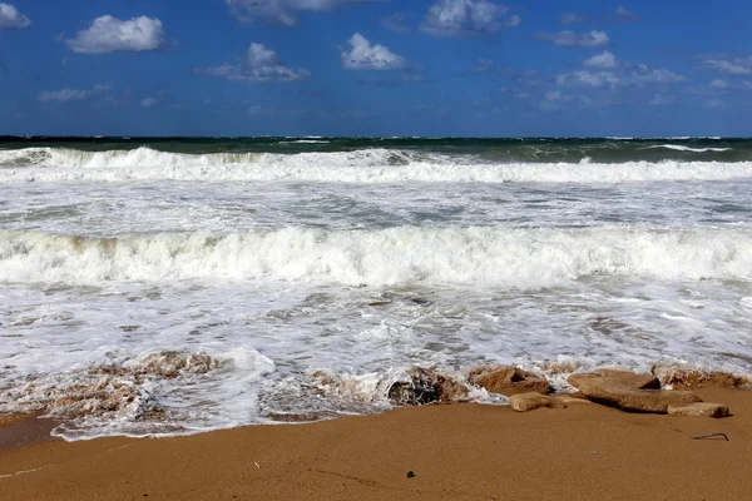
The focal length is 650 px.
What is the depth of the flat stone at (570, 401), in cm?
428.1
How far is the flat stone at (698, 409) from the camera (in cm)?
402.7
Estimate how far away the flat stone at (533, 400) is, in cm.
419.5
